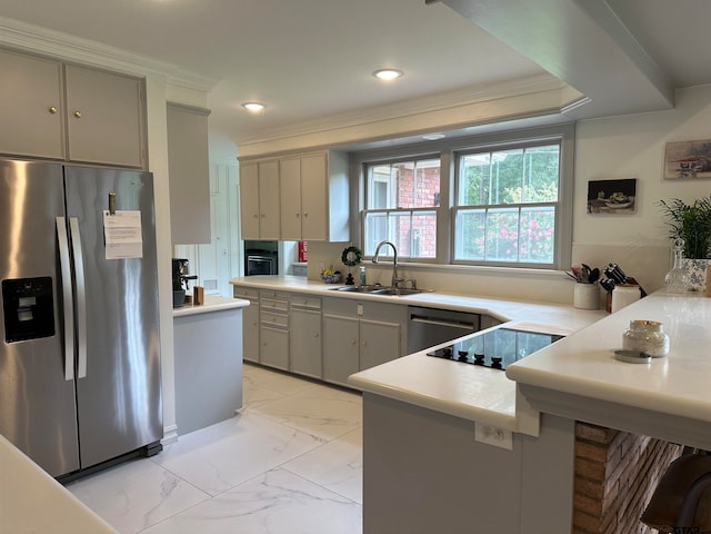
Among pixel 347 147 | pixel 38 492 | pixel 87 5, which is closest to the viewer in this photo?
pixel 38 492

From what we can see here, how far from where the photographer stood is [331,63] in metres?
2.92

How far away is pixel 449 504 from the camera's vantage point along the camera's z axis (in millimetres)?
1519

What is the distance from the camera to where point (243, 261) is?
6910 mm

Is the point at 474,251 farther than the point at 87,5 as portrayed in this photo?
Yes

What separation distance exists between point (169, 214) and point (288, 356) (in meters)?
1.99

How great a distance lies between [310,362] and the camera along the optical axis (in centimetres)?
431

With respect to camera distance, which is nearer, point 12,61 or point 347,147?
point 12,61

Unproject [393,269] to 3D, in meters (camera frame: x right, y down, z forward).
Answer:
(0.36, 0.03, 4.37)

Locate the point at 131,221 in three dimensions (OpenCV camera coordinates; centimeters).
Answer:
(-128, -26, 269)

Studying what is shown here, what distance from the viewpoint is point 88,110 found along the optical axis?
2.62 meters

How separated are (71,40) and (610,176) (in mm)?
3311

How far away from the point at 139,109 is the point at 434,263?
2564mm

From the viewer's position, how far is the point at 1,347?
2.27 metres

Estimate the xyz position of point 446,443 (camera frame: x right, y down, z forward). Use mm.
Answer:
(292, 568, 1517)

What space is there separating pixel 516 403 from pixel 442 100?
2.81 meters

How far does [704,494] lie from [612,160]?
2.37 metres

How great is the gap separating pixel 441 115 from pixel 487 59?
844 mm

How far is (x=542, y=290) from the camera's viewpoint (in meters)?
3.49

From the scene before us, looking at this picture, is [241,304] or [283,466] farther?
[241,304]

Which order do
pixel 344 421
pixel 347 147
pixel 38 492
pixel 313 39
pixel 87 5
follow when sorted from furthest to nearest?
1. pixel 347 147
2. pixel 344 421
3. pixel 313 39
4. pixel 87 5
5. pixel 38 492

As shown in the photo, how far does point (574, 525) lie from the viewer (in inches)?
49.6

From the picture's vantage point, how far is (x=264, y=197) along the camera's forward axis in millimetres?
5023
